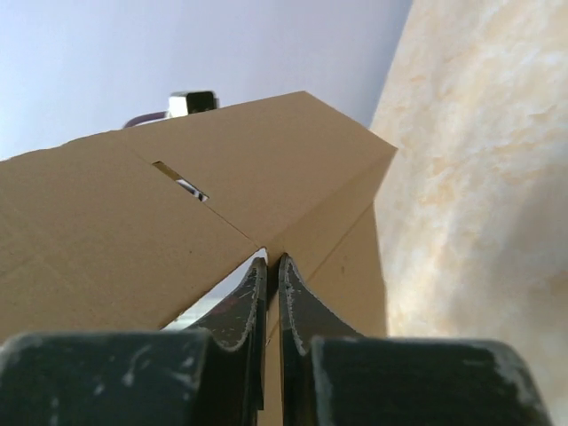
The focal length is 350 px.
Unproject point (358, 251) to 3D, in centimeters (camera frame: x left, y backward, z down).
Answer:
(-5.3, -25.1, 2.6)

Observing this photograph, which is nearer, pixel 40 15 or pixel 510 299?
pixel 510 299

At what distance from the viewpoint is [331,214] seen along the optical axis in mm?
192

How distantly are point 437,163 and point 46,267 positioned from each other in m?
0.461

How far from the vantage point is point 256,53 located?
2.458ft

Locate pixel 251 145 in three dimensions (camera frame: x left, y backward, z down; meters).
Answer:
(0.018, -0.191, -0.038)

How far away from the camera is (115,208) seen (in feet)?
0.408

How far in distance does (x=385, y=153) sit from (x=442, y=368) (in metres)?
0.224

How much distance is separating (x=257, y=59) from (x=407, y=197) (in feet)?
1.508

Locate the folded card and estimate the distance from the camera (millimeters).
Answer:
(177,222), 130 millimeters

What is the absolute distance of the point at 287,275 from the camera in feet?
0.389

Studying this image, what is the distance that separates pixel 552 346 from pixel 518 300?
0.044m

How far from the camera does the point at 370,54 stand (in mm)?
767

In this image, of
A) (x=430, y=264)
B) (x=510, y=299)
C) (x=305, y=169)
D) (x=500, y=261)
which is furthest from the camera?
(x=430, y=264)

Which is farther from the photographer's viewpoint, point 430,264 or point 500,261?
point 430,264

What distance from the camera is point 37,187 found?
121 mm

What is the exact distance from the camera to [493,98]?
38.3cm

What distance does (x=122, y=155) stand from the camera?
0.148 m
